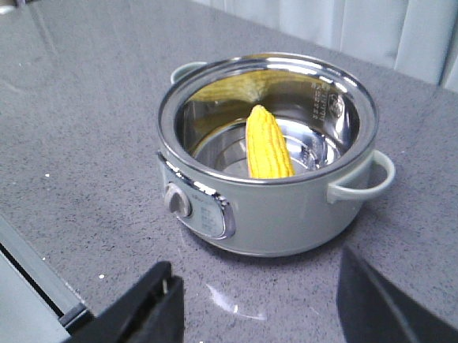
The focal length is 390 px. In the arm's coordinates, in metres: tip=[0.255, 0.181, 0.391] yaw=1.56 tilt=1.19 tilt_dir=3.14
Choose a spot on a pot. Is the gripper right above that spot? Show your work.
Pot: at (276, 213)
Going straight down, the gripper lands: below the picture
Error right in the picture ≈ 0.014 m
Error up in the picture ≈ 0.183 m
Picture right, in the arm's axes = (cos(yaw), sin(yaw)) = (cos(1.56), sin(1.56)) = (0.011, 1.000)
Picture up, in the arm's axes = (-sin(yaw), cos(yaw)) = (-1.000, 0.011)
Move = error right × picture right + error up × picture up = 0.014 × (0.011, 1.000) + 0.183 × (-1.000, 0.011) = (-0.183, 0.016) m
Target = tip + move = (0.255, 0.181) + (-0.183, 0.016) = (0.072, 0.197) m
Length of the move = √((-0.183)² + 0.016²) = 0.184 m
Lined up (within 0.02 m)? 0.184 ≥ 0.02, so no
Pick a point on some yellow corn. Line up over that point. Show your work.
Yellow corn: at (266, 147)
Going straight down, the gripper lands: below the picture
Error right in the picture ≈ 0.008 m
Error up in the picture ≈ 0.285 m
Picture right, in the arm's axes = (cos(yaw), sin(yaw)) = (cos(1.56), sin(1.56)) = (0.011, 1.000)
Picture up, in the arm's axes = (-sin(yaw), cos(yaw)) = (-1.000, 0.011)
Move = error right × picture right + error up × picture up = 0.008 × (0.011, 1.000) + 0.285 × (-1.000, 0.011) = (-0.285, 0.011) m
Target = tip + move = (0.255, 0.181) + (-0.285, 0.011) = (-0.030, 0.192) m
Length of the move = √((-0.285)² + 0.011²) = 0.285 m
Lined up to begin with (within 0.02 m)? 0.285 ≥ 0.02, so no
